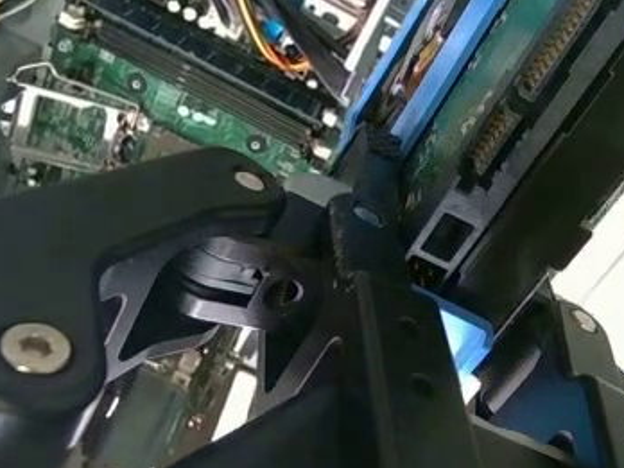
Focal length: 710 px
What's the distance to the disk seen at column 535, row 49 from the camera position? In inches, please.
~4.3in
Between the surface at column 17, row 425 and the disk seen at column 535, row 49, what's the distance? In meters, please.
~0.088m
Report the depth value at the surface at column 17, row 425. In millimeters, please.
~67mm
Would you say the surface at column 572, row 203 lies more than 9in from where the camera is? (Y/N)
N
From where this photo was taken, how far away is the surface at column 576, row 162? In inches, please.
~4.4in
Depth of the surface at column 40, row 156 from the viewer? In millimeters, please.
~442mm
